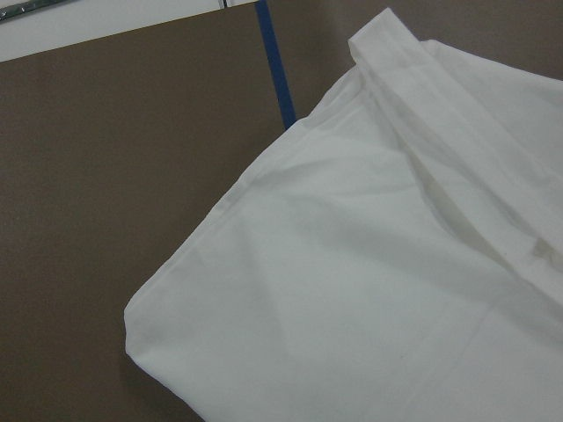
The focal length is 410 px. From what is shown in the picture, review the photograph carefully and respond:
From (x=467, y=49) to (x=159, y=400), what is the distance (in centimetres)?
33.7

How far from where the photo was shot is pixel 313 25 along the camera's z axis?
1.086ft

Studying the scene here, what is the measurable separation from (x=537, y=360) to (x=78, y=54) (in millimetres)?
407

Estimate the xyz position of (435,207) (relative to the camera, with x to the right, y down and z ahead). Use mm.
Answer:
(105, -4, 282)

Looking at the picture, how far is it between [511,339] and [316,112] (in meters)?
0.201

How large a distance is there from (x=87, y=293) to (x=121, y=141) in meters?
0.116

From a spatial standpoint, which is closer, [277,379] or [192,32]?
[277,379]

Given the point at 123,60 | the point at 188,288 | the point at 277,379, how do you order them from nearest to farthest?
the point at 277,379 → the point at 188,288 → the point at 123,60

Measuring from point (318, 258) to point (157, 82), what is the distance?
0.191m

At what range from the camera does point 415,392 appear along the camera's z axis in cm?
25.1

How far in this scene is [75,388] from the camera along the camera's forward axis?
26.9cm

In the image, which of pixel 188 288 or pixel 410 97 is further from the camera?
pixel 410 97

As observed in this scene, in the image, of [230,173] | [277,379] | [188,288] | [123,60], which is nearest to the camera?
[277,379]

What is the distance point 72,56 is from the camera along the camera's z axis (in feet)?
1.120

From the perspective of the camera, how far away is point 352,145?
0.982ft

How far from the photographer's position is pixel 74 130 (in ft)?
1.058

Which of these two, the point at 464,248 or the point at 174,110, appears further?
the point at 174,110

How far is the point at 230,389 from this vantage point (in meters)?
0.260

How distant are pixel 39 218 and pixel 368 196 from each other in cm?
24.3

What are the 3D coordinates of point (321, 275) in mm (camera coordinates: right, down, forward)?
(27, 42, 275)

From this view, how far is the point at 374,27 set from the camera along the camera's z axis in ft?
1.014

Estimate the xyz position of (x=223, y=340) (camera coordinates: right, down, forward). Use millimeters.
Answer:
(-39, 84, 269)

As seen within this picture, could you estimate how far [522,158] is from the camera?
0.287 metres
